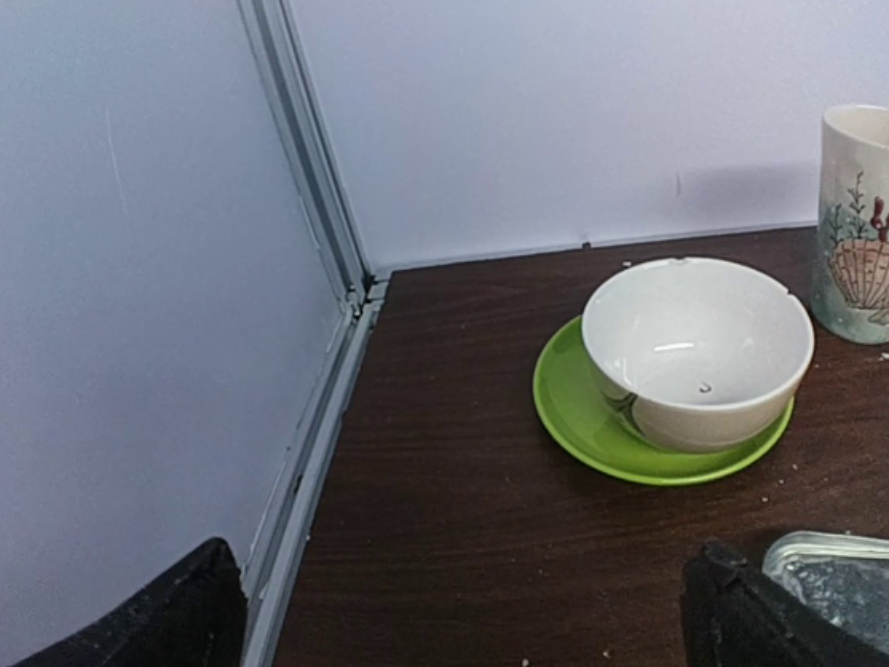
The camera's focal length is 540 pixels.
### what side of the white bowl @ (696, 340) is the gripper on, horizontally speaking, in this image?
left

### In which direction, left or right, would the shell-patterned mug need to slide to be horizontally centred in this wrist-camera image?
left

### In image coordinates, is the end effector's position right of the green saucer @ (576, 415)? True or false?
False

